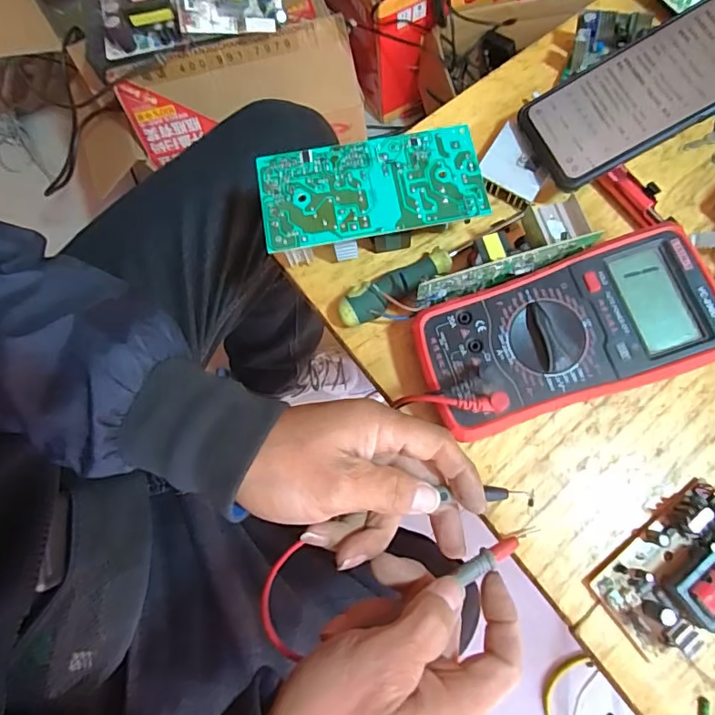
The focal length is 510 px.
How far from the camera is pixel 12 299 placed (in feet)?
0.913

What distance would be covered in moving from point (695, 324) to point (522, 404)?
114 mm

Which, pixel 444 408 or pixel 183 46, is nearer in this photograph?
pixel 444 408

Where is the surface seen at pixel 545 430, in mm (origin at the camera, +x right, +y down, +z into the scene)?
(125, 48, 332)

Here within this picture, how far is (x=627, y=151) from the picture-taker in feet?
1.047

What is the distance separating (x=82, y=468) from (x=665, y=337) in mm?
334

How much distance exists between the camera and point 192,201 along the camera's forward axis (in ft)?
1.453

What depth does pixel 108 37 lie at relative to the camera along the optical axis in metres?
0.623

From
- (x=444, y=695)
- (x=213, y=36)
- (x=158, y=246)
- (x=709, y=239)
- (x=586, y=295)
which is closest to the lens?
(x=444, y=695)

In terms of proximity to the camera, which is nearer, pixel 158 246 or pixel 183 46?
pixel 158 246

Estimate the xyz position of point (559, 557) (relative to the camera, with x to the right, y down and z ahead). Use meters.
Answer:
(0.125, 0.123, 0.313)

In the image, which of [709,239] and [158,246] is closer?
[709,239]

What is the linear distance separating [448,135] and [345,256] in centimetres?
11.0

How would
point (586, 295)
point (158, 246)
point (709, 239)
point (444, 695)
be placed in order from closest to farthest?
point (444, 695) → point (586, 295) → point (709, 239) → point (158, 246)

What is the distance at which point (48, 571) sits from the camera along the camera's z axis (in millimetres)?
332

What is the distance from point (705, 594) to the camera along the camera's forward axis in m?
0.278

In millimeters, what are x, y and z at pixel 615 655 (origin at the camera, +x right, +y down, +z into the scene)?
(153, 174, 300)

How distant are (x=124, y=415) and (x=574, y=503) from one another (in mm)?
268

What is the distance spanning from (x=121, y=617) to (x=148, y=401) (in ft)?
0.750

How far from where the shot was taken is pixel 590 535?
31.5 cm

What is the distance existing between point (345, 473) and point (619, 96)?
30.9cm

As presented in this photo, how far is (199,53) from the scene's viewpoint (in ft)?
2.082

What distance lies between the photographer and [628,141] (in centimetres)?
31.9
